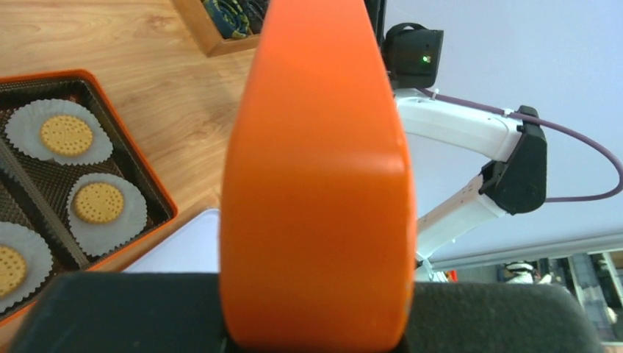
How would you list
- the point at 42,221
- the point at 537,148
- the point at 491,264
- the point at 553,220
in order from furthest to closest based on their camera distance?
the point at 491,264, the point at 553,220, the point at 537,148, the point at 42,221

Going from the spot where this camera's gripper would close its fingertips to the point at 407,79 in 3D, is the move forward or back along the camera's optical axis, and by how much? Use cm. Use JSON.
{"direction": "forward", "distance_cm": 27.0}

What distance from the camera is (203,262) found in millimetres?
443

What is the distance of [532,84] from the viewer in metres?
0.681

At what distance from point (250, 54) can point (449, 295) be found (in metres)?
0.700

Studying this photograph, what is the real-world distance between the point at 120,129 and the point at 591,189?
36.45 inches

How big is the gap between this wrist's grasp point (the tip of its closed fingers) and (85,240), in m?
0.316

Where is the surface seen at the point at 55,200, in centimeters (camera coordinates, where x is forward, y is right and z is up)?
(33.3, -27.8, -2.2)

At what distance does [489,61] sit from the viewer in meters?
0.695

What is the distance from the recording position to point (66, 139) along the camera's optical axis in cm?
35.3

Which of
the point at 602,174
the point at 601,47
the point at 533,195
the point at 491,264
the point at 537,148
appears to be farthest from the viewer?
the point at 491,264

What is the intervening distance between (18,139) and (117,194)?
0.104 metres

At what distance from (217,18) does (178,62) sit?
10.3cm

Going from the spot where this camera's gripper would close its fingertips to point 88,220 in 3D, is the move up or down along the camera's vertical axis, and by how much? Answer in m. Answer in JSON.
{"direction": "down", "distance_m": 0.026}

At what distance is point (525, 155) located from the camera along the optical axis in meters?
0.402

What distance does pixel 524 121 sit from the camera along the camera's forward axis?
0.416 meters

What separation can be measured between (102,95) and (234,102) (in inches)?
9.70

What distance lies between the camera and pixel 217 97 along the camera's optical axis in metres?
0.559

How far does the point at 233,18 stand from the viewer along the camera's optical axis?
0.576m

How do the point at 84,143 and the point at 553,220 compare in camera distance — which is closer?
the point at 84,143

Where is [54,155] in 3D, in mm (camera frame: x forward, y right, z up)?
(340, -285, 26)

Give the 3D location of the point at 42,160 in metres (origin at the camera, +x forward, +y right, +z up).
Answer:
(0.330, -0.290, 0.020)

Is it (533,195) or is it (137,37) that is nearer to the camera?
(533,195)

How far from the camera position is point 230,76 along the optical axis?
1.952ft

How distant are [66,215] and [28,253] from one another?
0.165 ft

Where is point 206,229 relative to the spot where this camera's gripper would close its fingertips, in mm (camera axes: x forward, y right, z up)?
(312, -160, -55)
